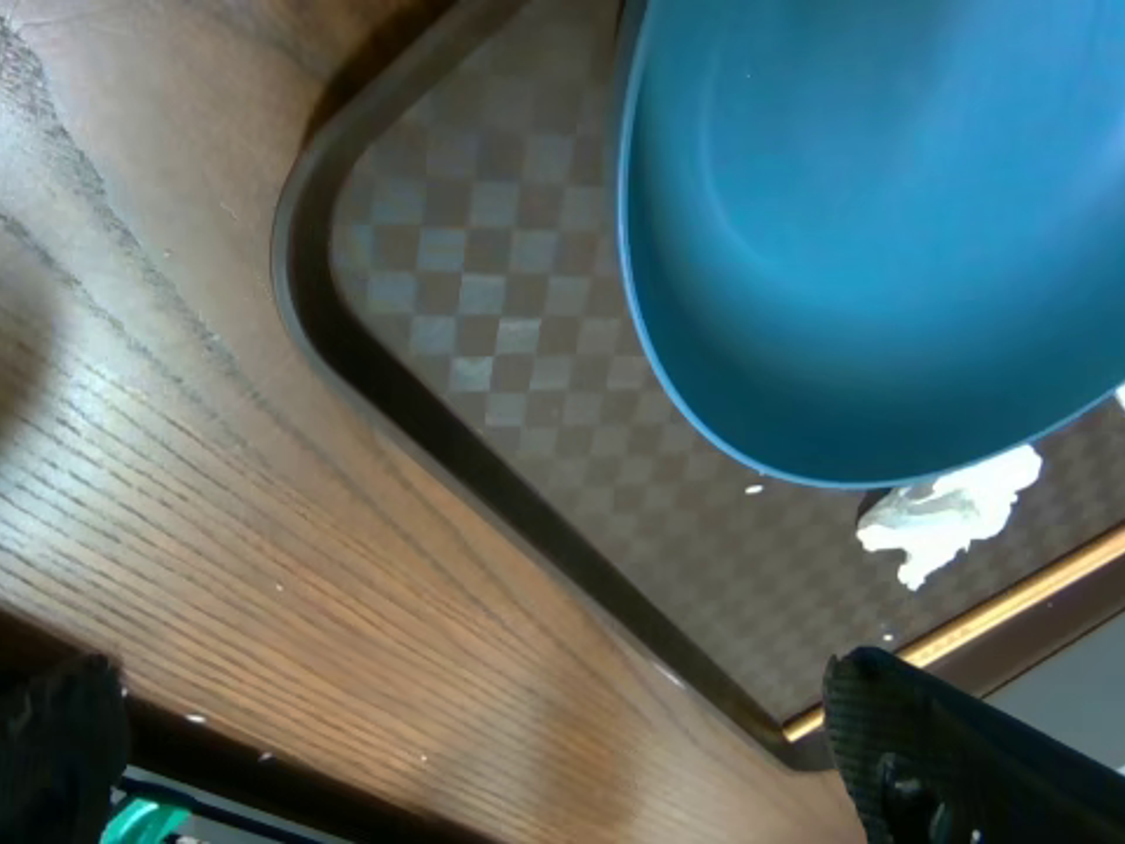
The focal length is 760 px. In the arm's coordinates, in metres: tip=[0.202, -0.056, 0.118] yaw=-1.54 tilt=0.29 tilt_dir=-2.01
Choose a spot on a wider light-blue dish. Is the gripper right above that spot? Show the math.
Wider light-blue dish: pixel (915, 167)
Where the gripper would land: (340, 287)
Error right in the picture ~ 0.165 m
Error up in the picture ~ 0.023 m
Picture right, in the arm's axes = (cos(yaw), sin(yaw)) = (cos(-1.54), sin(-1.54)) = (0.031, -1.000)
Picture up, in the arm's axes = (-sin(yaw), cos(yaw)) = (1.000, 0.031)
Move = error right * picture right + error up * picture up = 0.165 * (0.031, -1.000) + 0.023 * (1.000, 0.031) = (0.028, -0.164) m
Goal = tip + move = (0.202, -0.056) + (0.028, -0.164) = (0.230, -0.220) m
Length of the move = sqrt(0.028**2 + (-0.164)**2) = 0.166 m
Lined up (within 0.02 m)? 0.166 >= 0.02, so no
